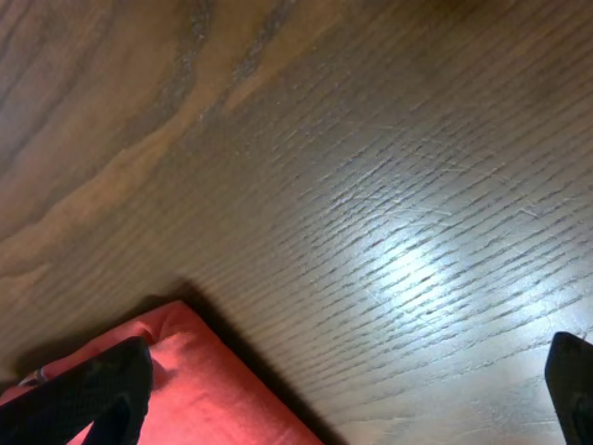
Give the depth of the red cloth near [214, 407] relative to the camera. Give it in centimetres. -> It's 20.4 centimeters away.
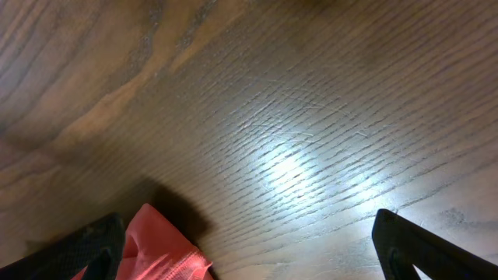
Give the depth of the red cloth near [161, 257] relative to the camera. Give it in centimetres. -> It's 18.3 centimeters away.
